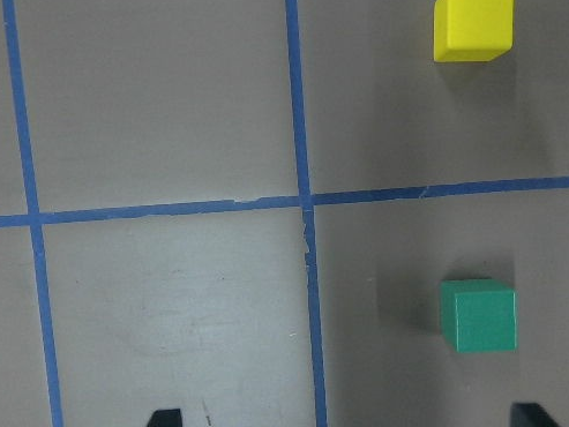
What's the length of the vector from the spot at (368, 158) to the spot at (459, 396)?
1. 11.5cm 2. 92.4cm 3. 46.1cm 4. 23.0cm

4

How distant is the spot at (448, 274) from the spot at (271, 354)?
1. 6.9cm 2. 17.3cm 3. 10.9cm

2

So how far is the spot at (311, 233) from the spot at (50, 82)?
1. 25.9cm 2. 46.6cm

1

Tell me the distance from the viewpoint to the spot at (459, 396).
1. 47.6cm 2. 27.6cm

1

